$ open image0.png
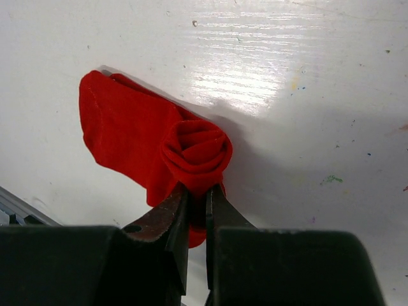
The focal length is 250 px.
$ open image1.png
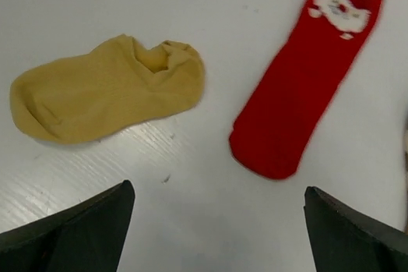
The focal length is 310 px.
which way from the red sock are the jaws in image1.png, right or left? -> left
